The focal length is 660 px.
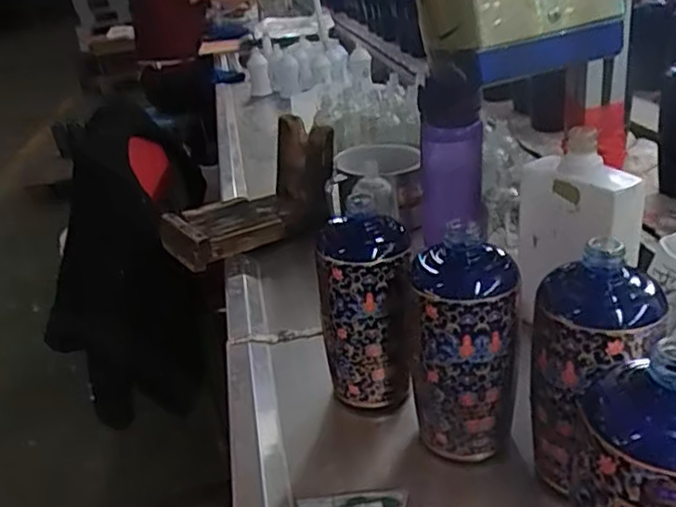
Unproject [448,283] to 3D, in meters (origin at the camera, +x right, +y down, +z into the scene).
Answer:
(0.081, 0.022, 0.478)

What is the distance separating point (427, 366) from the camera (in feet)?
1.604

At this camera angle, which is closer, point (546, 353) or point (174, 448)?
point (546, 353)

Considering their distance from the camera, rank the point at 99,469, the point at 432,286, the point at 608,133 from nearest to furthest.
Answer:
the point at 432,286 < the point at 608,133 < the point at 99,469

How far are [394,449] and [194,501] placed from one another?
81.2cm

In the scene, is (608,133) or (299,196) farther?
(299,196)

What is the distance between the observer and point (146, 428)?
5.122ft

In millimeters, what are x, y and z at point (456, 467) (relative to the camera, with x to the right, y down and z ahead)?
(93, 169, 518)

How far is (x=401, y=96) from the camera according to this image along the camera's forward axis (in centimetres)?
121.2

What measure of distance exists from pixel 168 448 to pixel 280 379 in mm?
952

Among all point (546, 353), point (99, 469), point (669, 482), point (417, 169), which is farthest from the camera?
point (99, 469)

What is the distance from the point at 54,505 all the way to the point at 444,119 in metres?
1.406

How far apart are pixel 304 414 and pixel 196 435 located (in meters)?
0.884

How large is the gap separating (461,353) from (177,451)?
1.204 metres

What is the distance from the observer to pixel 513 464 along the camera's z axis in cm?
52.9

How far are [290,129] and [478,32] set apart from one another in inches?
17.54

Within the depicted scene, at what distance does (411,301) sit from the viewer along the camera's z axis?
523 mm

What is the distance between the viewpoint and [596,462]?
328 millimetres

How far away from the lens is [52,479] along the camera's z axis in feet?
5.367

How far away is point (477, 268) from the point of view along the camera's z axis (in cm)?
46.9

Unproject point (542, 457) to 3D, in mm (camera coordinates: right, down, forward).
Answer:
(151, 151, 485)

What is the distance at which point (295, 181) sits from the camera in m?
0.958

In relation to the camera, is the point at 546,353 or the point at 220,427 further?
the point at 220,427
